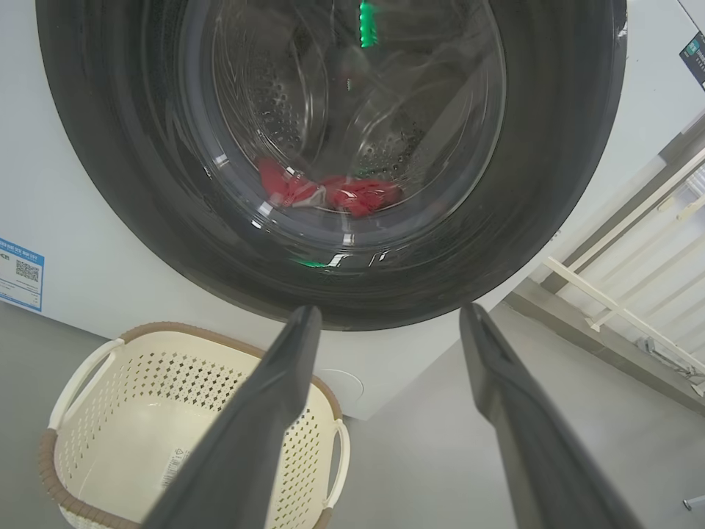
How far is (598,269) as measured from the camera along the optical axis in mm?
1337

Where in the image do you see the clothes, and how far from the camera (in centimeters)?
(359, 195), 46.6 centimeters

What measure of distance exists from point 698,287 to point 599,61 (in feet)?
5.187

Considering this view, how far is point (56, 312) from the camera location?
19.71 inches

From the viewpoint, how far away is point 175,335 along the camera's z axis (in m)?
0.469

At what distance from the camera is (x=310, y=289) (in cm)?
41.7

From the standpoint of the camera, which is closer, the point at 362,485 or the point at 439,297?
the point at 439,297

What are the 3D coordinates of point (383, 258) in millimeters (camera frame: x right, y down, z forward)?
(37, -6, 424)

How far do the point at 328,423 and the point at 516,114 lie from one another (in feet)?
1.414

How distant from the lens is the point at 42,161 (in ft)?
1.227

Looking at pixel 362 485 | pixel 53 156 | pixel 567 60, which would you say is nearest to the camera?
pixel 567 60

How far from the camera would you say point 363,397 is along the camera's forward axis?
59.5 cm

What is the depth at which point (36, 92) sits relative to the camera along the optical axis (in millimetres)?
335

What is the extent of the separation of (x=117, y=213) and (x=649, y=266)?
1660mm

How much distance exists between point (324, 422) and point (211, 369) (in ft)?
0.550

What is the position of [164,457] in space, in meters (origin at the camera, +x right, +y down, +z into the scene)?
(-0.238, 0.246, 0.477)

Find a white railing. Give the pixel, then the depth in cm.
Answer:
(690, 272), 124.8 cm

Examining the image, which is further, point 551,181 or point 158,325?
point 158,325

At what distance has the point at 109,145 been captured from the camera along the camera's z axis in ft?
1.102
